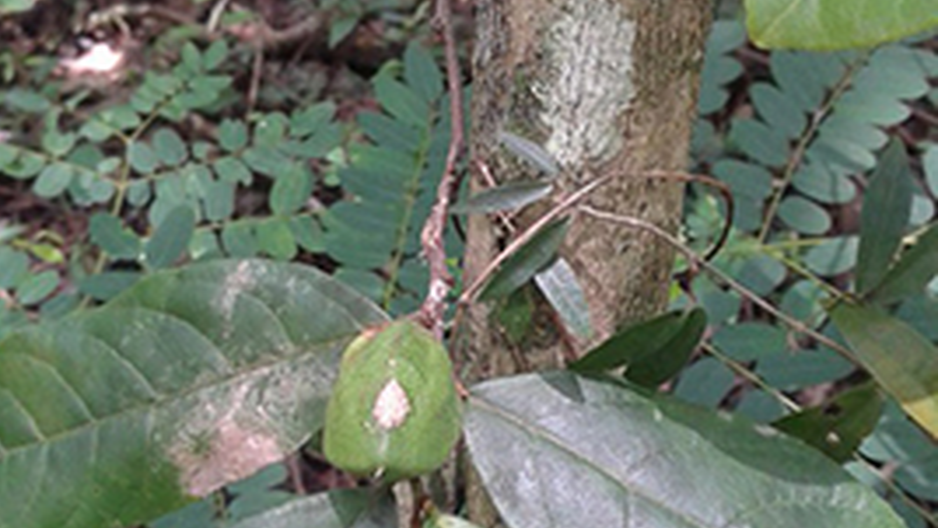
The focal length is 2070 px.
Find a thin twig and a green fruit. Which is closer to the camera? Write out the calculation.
Thin twig: pixel (449, 50), depth ≈ 52.6 cm
Green fruit: pixel (393, 403), depth ≈ 46.4 cm
Comparison: 46.4 < 52.6
Answer: green fruit
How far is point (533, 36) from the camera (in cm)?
50.9
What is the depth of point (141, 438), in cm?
51.3
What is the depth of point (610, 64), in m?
0.507
